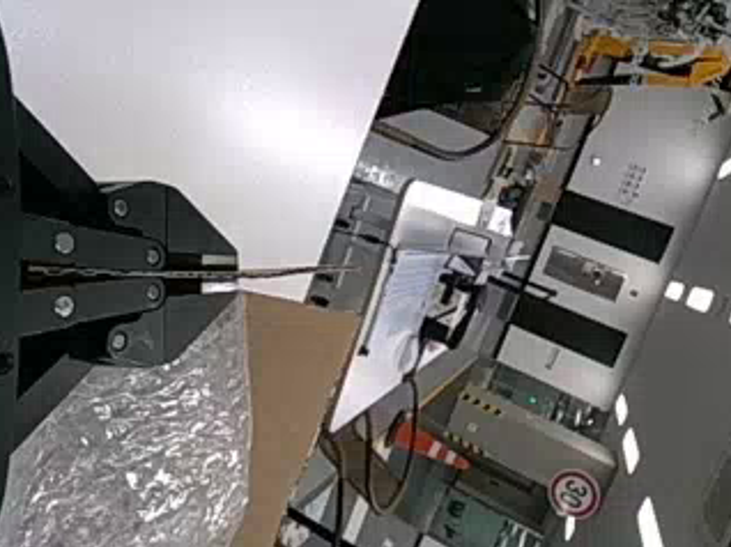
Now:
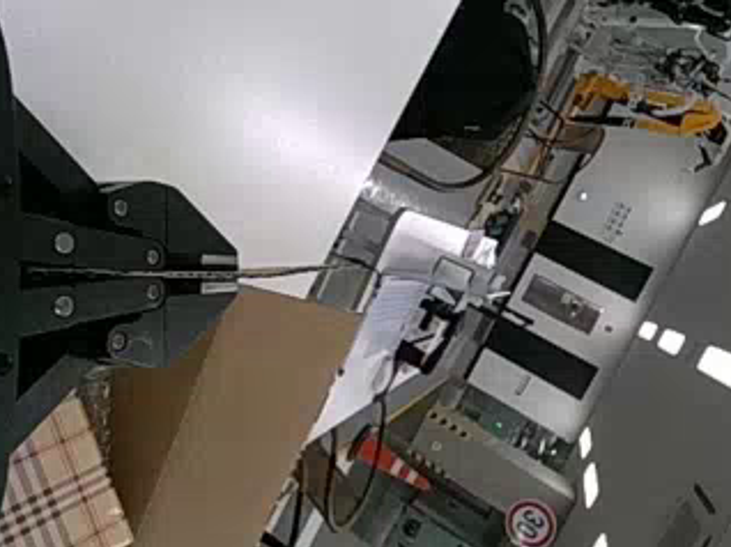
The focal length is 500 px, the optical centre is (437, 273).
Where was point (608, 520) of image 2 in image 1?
[651, 483]
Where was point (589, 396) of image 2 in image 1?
[620, 363]
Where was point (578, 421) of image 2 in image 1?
[611, 389]
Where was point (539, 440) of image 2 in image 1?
[574, 411]
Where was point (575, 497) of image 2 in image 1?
[616, 464]
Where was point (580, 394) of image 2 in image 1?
[611, 361]
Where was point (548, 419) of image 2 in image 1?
[581, 390]
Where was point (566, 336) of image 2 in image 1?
[591, 305]
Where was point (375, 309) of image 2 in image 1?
[393, 286]
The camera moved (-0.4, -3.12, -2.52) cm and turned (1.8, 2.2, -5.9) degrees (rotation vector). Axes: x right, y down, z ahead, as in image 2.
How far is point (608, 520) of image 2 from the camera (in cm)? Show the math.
In image 1: (651, 483)
Lens distortion: small
With the camera's turn undone = (651, 483) rotated by (-1.8, -2.2, 5.9) degrees = (608, 518)
Parallax in y = 518 − 520 = -2 px, too small to triangulate
Depth ≈ 558.5 cm
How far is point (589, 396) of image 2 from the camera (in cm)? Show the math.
In image 1: (620, 363)
Lens distortion: small
With the camera's turn undone = (620, 363) rotated by (-1.8, -2.2, 5.9) degrees = (589, 395)
Parallax in y = 395 − 396 = -1 px, too small to triangulate
Depth ≈ 954.1 cm
